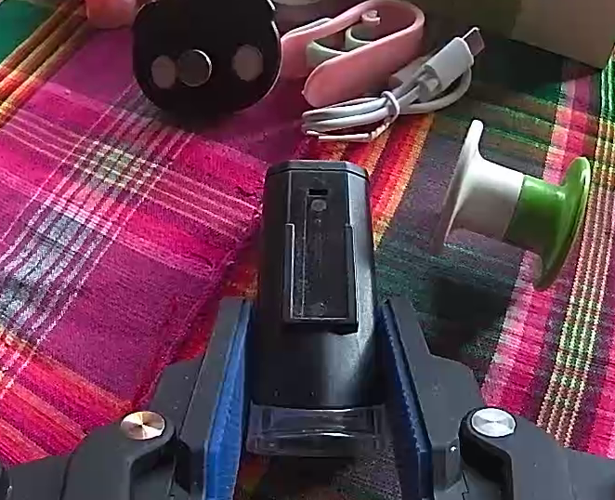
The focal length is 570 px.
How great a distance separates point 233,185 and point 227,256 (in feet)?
0.074

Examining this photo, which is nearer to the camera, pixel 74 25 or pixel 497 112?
pixel 497 112

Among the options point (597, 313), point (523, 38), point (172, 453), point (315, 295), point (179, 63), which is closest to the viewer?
point (172, 453)

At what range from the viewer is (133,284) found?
139 mm

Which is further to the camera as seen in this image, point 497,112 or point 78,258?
point 497,112

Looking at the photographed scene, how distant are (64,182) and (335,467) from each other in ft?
0.359

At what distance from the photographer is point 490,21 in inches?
7.27

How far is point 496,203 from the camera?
0.401ft

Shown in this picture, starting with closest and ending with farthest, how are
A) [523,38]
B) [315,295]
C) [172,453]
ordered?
1. [172,453]
2. [315,295]
3. [523,38]

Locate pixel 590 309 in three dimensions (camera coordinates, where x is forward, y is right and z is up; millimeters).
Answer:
(132, 71, -17)

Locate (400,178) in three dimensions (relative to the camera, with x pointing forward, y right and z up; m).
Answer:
(0.156, 0.026, 0.019)

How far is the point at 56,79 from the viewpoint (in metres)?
0.183

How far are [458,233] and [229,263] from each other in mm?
59

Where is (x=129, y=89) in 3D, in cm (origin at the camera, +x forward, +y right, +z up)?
(17.8, -5.9, 5.2)

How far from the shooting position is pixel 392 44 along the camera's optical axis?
0.161m

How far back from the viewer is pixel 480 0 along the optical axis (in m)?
0.179

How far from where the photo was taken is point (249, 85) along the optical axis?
0.532ft

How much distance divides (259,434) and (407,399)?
0.032 m

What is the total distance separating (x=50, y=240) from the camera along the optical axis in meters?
0.147

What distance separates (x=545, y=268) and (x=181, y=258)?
0.088m

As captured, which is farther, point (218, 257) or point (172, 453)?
point (218, 257)

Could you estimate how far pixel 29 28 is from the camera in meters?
0.201

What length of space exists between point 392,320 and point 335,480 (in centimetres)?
3.7
